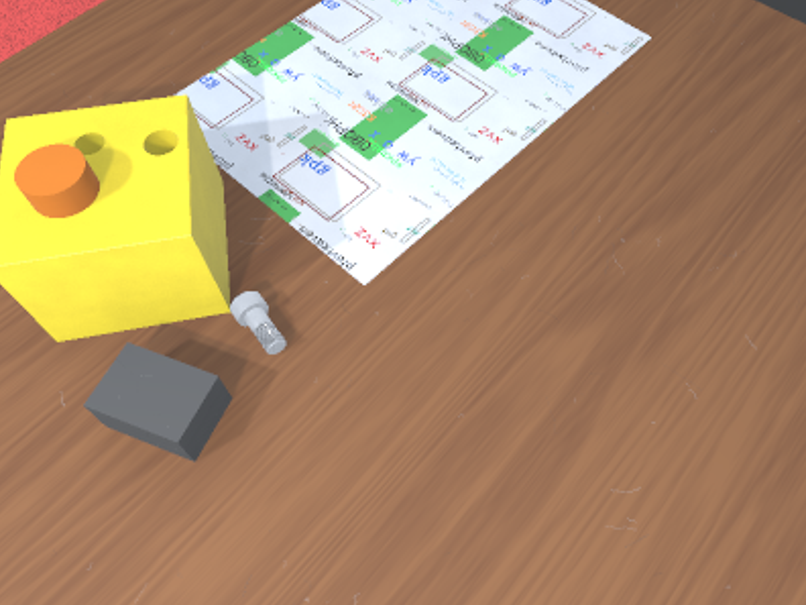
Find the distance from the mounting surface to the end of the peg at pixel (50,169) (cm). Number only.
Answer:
1.8
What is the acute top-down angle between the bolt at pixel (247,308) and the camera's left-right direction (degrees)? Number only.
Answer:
55
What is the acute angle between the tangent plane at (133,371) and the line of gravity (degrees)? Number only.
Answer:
90
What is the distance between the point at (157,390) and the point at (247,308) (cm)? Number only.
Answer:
6.5
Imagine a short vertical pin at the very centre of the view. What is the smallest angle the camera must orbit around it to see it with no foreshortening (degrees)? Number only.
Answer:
59
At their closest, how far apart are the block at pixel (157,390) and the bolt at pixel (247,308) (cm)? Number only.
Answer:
2.9
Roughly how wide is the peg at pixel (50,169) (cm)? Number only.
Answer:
3.3
